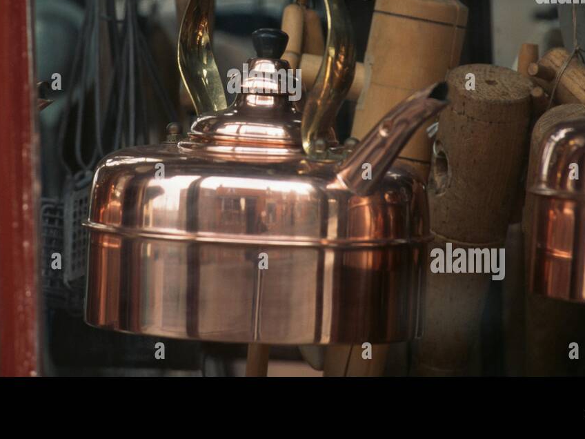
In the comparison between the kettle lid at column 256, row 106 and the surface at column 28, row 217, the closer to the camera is the surface at column 28, row 217.
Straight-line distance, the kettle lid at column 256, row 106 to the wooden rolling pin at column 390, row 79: 16 cm.
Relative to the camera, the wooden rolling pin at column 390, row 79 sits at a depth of 127 cm.
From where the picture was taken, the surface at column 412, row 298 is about 112 cm away.
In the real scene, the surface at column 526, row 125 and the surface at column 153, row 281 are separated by 31 cm, point to point.
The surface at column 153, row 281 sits 109 cm from the camera.
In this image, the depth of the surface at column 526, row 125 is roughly 125 cm.
